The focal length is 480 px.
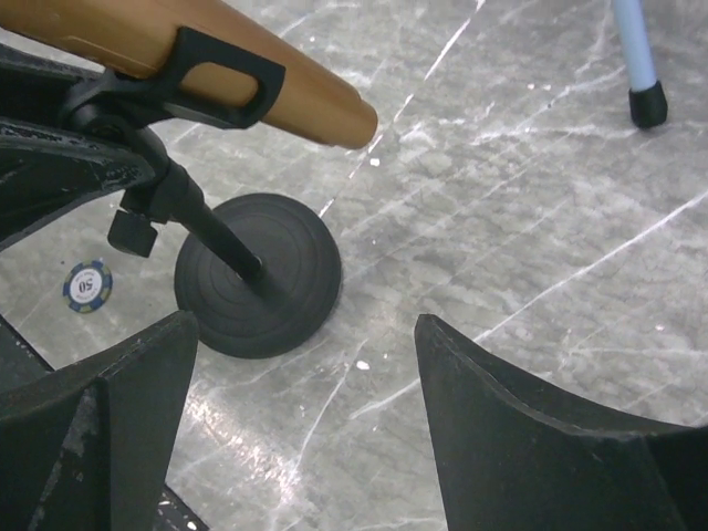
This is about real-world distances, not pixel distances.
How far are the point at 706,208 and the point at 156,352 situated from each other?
327 millimetres

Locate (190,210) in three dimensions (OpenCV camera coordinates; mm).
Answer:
(-74, -25, 213)

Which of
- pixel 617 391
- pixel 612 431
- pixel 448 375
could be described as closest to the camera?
pixel 612 431

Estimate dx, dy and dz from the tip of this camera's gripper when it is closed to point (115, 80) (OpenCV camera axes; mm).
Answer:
(-62, -79, 2)

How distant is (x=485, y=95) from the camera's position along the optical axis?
1.141ft

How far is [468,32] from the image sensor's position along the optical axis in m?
0.37

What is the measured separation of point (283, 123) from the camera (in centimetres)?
18.4

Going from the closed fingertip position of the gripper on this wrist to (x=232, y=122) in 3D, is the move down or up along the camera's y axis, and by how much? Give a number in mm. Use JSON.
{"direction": "up", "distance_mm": 68}

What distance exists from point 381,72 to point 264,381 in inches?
9.56

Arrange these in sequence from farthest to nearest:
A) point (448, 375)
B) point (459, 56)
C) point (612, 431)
point (459, 56) > point (448, 375) > point (612, 431)

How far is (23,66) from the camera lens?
14.8 cm

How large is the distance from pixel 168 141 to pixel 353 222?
0.561ft

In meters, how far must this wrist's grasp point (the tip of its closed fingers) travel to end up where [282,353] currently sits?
0.16

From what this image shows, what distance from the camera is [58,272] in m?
0.35

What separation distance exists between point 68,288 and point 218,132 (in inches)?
6.52

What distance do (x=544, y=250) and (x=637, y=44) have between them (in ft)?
0.43

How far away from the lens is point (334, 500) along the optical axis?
0.916ft

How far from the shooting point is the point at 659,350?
0.28 meters

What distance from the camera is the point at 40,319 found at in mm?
344

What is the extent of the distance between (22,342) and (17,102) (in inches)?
10.24

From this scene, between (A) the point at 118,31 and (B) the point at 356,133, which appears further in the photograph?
(B) the point at 356,133

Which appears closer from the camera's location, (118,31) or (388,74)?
(118,31)

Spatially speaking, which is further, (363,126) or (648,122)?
(648,122)

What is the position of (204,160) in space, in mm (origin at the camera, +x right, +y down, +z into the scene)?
(-117, -81, 366)

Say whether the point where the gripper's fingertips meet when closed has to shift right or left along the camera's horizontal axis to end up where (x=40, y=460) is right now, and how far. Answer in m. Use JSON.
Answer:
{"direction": "left", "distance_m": 0.029}

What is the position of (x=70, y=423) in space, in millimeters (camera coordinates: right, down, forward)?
(-45, 25, 74)

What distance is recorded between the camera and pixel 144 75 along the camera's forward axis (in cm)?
14.3
